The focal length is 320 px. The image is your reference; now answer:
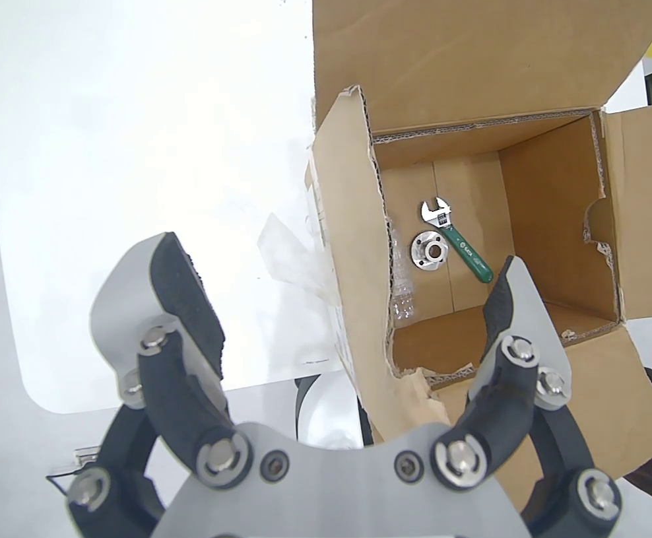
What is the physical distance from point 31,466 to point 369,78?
1403 millimetres

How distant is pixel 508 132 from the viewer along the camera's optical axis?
1.046 feet

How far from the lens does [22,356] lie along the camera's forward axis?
0.389 m

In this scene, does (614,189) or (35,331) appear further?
(35,331)

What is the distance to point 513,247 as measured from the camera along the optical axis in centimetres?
45.9

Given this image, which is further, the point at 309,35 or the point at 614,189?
the point at 309,35

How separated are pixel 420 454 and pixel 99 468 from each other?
72mm

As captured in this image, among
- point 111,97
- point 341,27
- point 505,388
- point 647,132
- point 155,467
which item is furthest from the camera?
point 155,467

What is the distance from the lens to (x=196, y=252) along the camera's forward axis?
406 mm

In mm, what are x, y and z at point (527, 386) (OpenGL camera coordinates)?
(49, -29, -75)

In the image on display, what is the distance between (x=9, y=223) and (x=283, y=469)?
0.488 m

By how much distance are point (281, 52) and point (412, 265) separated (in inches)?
13.27

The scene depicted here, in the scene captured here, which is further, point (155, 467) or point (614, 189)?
point (155, 467)

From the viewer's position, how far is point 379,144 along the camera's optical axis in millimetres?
281

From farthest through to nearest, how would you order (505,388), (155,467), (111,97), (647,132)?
(155,467)
(111,97)
(647,132)
(505,388)

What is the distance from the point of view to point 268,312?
1.399 ft

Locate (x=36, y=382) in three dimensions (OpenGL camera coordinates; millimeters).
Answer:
(-356, -140, -394)

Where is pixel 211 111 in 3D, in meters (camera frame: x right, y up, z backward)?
(-0.146, 0.200, -0.390)

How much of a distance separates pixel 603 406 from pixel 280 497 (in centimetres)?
36.1

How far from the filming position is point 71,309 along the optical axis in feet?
1.284

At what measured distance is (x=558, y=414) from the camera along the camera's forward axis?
0.258 feet

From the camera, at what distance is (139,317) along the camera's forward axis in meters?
0.087

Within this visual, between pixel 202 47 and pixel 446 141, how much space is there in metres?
0.326
